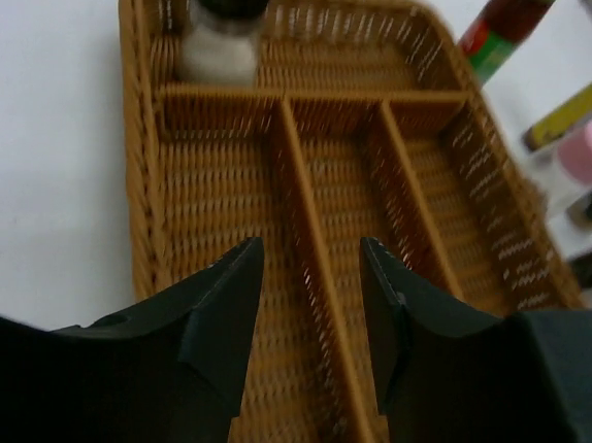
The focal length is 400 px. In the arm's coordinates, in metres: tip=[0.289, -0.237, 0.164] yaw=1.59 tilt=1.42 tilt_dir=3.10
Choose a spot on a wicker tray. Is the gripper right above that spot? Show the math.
Wicker tray: at (365, 134)
Where the gripper would land: (244, 329)
Error right in the picture ≈ 0.085 m
Error up in the picture ≈ 0.167 m
Picture right, in the arm's axes = (cos(yaw), sin(yaw)) = (cos(1.59), sin(1.59)) = (-0.019, 1.000)
Picture up, in the arm's axes = (-sin(yaw), cos(yaw)) = (-1.000, -0.019)
Move = error right · picture right + error up · picture up = 0.085 · (-0.019, 1.000) + 0.167 · (-1.000, -0.019) = (-0.169, 0.082) m
New position = tip + move = (0.289, -0.237) + (-0.169, 0.082) = (0.120, -0.155) m
Length of the move = √((-0.169)² + 0.082²) = 0.188 m
Lined up (within 0.02 m)? 0.188 ≥ 0.02, so no
